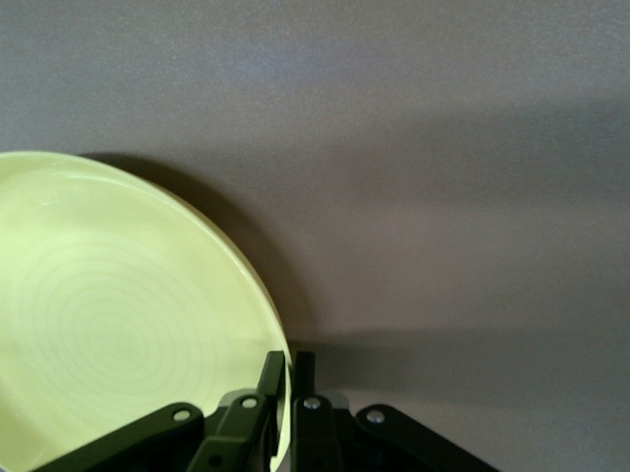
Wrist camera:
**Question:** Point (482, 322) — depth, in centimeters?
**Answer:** 14.6 cm

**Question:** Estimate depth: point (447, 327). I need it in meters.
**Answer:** 0.149 m

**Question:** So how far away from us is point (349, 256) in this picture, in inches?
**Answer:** 5.8 in

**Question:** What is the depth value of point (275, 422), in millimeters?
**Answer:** 133 mm

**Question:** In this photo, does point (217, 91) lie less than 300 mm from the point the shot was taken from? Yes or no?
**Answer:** Yes

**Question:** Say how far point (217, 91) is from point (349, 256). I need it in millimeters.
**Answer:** 76 mm

